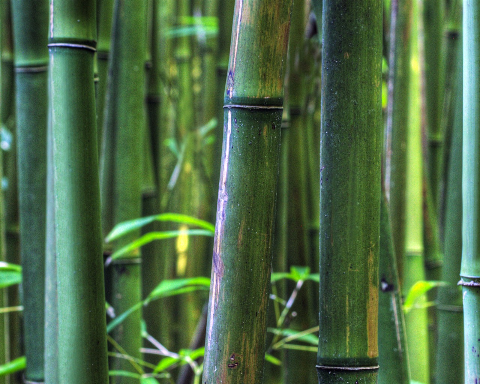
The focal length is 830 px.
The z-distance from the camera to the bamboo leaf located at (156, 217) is 128 centimetres.
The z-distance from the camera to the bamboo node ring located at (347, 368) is 101 centimetres.
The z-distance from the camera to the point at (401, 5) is 154 centimetres.
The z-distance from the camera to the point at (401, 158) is 159 centimetres.
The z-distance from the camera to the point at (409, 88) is 160 centimetres.
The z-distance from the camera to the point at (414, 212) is 164 centimetres.
